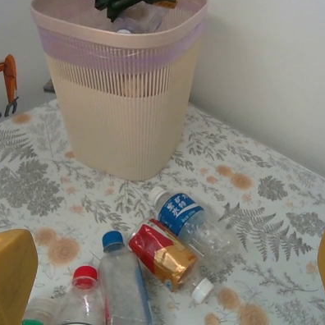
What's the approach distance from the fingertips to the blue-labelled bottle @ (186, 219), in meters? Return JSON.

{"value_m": 0.306}

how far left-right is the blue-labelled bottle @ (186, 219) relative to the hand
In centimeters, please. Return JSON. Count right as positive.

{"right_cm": 1.6}

